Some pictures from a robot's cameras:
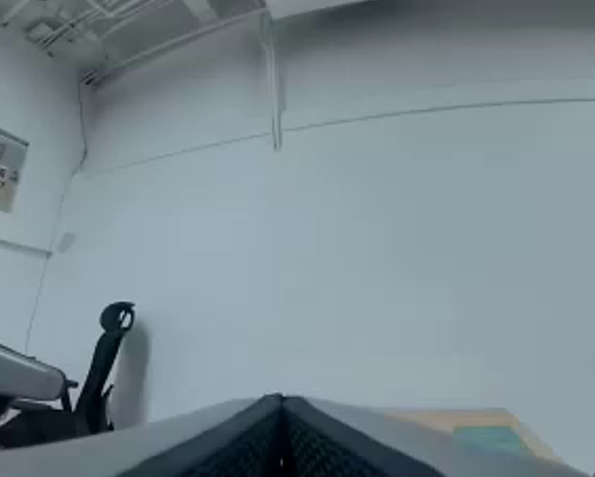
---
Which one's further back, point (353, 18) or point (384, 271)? point (353, 18)
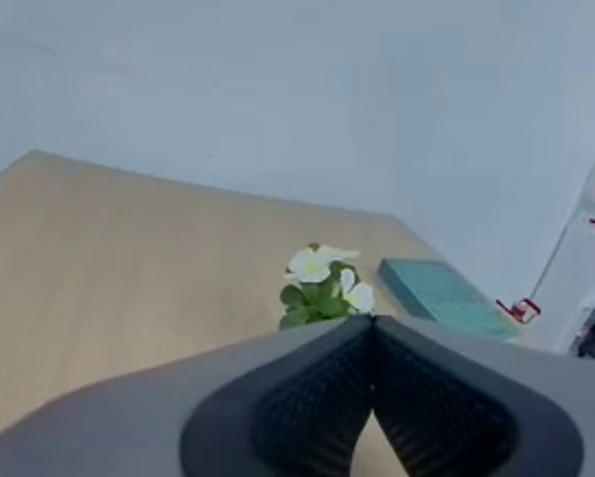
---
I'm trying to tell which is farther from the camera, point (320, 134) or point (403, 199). point (403, 199)
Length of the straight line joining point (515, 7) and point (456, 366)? 4.1 ft
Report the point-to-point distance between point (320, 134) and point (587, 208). 5.1 ft
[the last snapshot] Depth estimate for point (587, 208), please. 4.4 ft
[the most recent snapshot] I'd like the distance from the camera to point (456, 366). 0.2 ft
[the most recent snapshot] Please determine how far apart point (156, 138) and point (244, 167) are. 0.7 ft
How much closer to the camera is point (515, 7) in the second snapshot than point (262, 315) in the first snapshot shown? 2.3 ft
